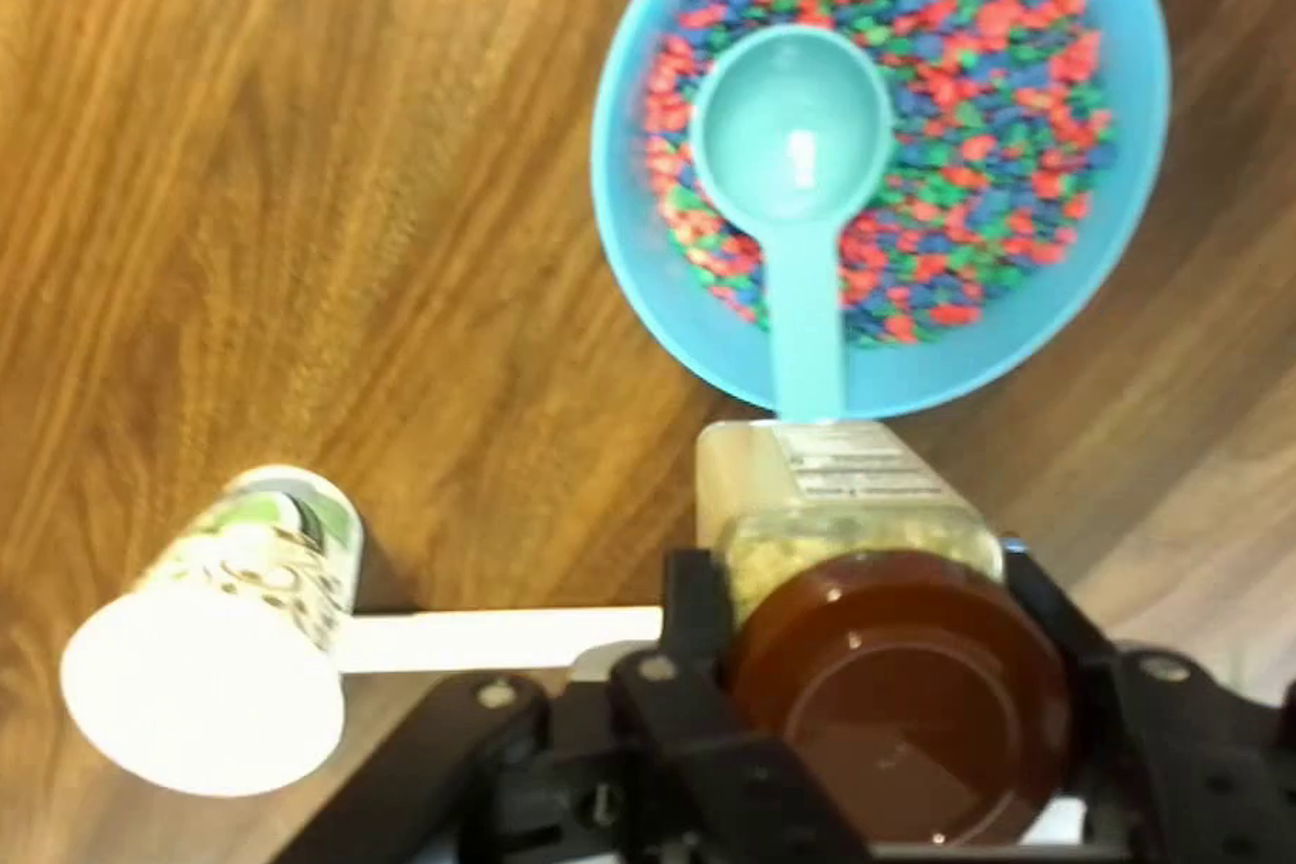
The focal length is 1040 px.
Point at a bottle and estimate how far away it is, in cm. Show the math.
Position in the image: (894, 668)
Edges: (728, 657), (1016, 604)
Size in the image = √((1016 − 728)² + (657 − 604)²) = 293 px
Actual size ≈ 3.7 cm
Depth = focal length × actual size ÷ size in the image = 1040 × 3.7 ÷ 293 = 13.1 cm
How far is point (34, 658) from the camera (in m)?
0.48
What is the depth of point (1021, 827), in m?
0.13
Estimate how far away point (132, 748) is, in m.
0.36
